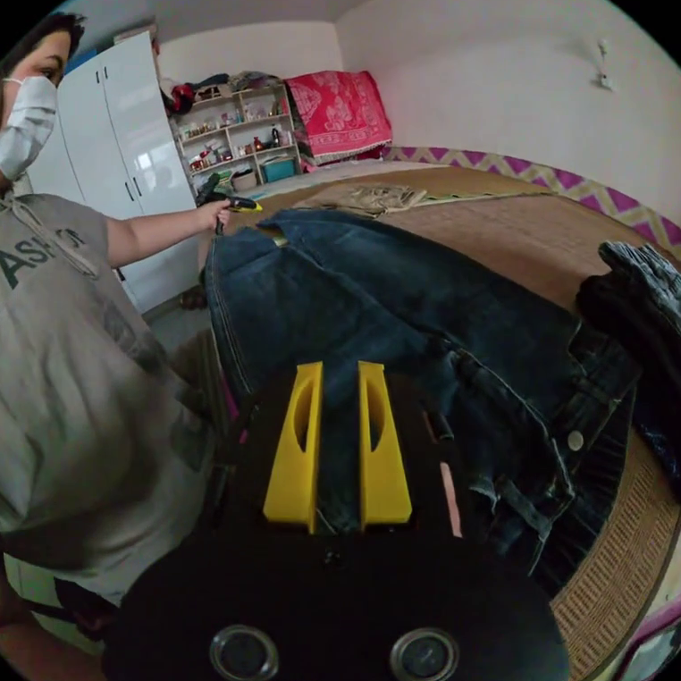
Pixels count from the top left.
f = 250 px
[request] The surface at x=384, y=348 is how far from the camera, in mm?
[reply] 337 mm.
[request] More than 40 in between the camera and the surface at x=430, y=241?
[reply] No.
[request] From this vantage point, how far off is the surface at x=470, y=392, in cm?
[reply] That's 25 cm.
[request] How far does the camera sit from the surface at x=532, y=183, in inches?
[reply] The surface at x=532, y=183 sits about 51 in away.
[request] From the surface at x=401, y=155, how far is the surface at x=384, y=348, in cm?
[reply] Close to 280 cm.
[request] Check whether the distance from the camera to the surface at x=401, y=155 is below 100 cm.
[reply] No.
